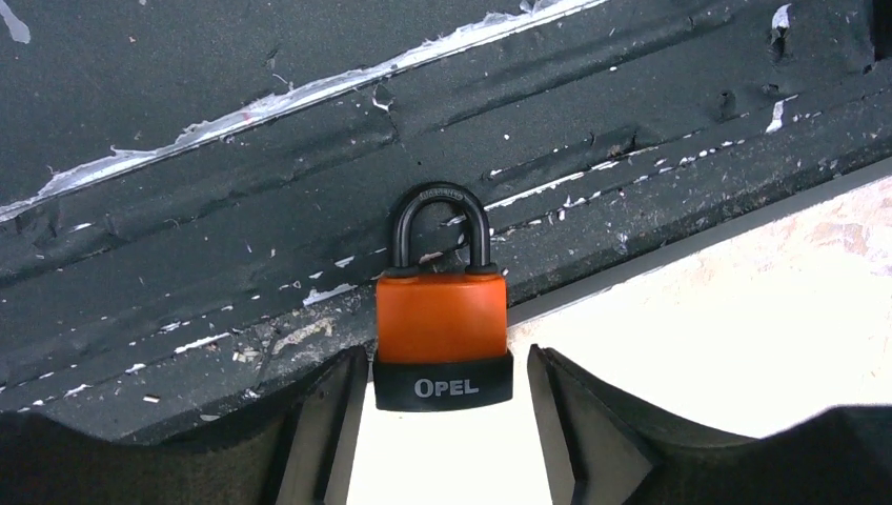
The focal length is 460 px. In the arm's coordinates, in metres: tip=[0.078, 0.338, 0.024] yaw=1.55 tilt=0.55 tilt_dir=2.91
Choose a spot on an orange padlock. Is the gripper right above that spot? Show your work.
Orange padlock: pixel (444, 360)
Where the gripper would land: (448, 339)
Gap right in the picture ~ -0.002 m
Gap up in the picture ~ -0.004 m
Picture right, in the arm's axes = (cos(yaw), sin(yaw)) = (cos(1.55), sin(1.55)) = (0.021, 1.000)
Picture up, in the arm's axes = (-sin(yaw), cos(yaw)) = (-1.000, 0.021)
Move = gap right * picture right + gap up * picture up = -0.002 * (0.021, 1.000) + (-0.004) * (-1.000, 0.021) = (0.004, -0.002) m
Goal = tip + move = (0.078, 0.338) + (0.004, -0.002) = (0.082, 0.336) m
Length of the move = sqrt(0.004**2 + (-0.002)**2) = 0.004 m
Lined up (within 0.02 m)? 0.004 < 0.02, so yes
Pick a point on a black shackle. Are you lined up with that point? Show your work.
Black shackle: pixel (428, 194)
Where the gripper would land: (448, 339)
Gap right in the picture ~ -0.005 m
Gap up in the picture ~ 0.045 m
Picture right, in the arm's axes = (cos(yaw), sin(yaw)) = (cos(1.55), sin(1.55)) = (0.021, 1.000)
Picture up, in the arm's axes = (-sin(yaw), cos(yaw)) = (-1.000, 0.021)
Move = gap right * picture right + gap up * picture up = -0.005 * (0.021, 1.000) + 0.045 * (-1.000, 0.021) = (-0.045, -0.004) m
Goal = tip + move = (0.078, 0.338) + (-0.045, -0.004) = (0.033, 0.334) m
Length of the move = sqrt((-0.045)**2 + (-0.004)**2) = 0.045 m
Lined up (within 0.02 m)? 0.045 >= 0.02, so no
